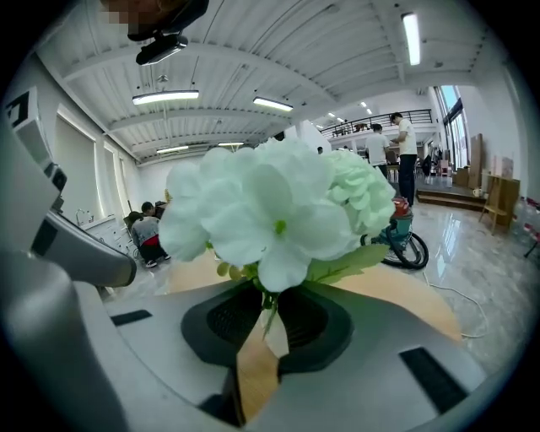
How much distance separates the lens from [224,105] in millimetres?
2659

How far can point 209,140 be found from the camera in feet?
14.852

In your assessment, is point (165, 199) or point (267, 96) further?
point (165, 199)

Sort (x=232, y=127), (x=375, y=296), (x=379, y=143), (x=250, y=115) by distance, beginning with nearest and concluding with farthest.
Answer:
(x=375, y=296), (x=379, y=143), (x=250, y=115), (x=232, y=127)

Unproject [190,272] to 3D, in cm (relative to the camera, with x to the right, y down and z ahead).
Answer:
(-31.8, 23.2, 43.9)

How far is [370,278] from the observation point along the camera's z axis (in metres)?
0.277

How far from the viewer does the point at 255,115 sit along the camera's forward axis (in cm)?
337.3

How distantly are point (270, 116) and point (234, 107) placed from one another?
4.444ft

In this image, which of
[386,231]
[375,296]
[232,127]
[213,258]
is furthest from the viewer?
[232,127]

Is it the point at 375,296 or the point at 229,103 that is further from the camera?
the point at 229,103

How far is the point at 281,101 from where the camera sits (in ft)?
9.441

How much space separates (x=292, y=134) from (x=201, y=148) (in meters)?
3.901

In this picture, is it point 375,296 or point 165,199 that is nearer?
point 375,296

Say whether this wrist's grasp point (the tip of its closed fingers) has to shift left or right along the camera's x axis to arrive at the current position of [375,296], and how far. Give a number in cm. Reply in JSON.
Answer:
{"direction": "right", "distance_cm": 25.6}

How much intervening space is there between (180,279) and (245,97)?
12.410 ft

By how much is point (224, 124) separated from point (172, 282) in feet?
16.041

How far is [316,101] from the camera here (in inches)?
114.02

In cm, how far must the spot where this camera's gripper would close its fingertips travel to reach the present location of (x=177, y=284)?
46.8

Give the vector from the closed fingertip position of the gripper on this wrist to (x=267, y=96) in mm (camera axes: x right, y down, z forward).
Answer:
(-63, -3079, 2470)

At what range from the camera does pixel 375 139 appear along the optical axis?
1.716 meters

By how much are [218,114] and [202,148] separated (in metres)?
2.670

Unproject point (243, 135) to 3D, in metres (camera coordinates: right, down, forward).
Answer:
(-1.127, -3.409, 4.906)

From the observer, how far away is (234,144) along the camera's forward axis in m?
5.156

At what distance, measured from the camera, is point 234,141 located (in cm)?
513.6

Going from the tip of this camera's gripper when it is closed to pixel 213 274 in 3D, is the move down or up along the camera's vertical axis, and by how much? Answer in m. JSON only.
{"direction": "down", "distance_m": 0.163}

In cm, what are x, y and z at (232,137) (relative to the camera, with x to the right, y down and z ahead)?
(-158.2, -327.2, 483.9)

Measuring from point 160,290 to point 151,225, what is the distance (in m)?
0.830
